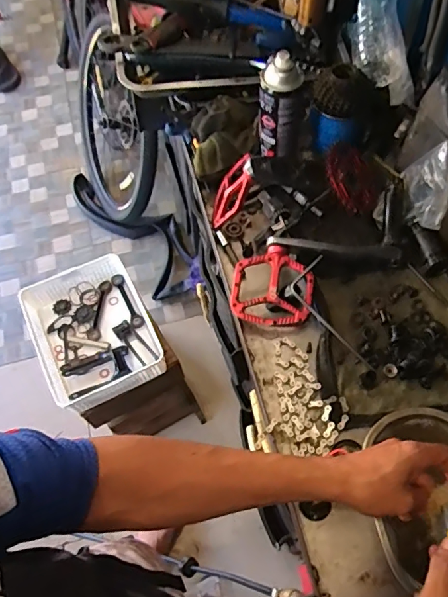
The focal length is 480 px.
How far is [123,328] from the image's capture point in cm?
117.7

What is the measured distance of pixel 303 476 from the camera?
1.400ft

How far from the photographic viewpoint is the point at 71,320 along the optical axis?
1.235m

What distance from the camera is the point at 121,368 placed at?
1.126 meters

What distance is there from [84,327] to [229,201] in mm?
631

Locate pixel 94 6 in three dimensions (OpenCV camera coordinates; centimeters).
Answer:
(-48.5, -113.8, 205.6)

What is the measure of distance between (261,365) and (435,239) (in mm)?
323

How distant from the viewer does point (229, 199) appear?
74.0cm

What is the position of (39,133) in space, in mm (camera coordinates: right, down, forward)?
(-756, -684, 2196)

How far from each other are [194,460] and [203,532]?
3.447 ft

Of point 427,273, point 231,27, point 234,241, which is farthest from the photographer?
point 231,27

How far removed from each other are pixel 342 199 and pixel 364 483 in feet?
1.515

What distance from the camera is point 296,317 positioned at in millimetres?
666

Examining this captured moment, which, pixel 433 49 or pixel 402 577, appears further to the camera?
pixel 433 49

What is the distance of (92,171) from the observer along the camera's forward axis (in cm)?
199.5

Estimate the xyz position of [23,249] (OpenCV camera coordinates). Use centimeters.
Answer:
(-71.7, -16.8, 188.3)

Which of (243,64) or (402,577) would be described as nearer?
(402,577)

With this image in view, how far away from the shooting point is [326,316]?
2.194 feet

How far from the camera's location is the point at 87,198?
6.538 feet

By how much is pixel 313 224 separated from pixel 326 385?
0.923ft

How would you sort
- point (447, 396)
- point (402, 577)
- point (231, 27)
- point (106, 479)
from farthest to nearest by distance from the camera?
point (231, 27)
point (447, 396)
point (402, 577)
point (106, 479)

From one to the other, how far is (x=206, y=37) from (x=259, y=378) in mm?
607

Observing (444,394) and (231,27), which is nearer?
(444,394)
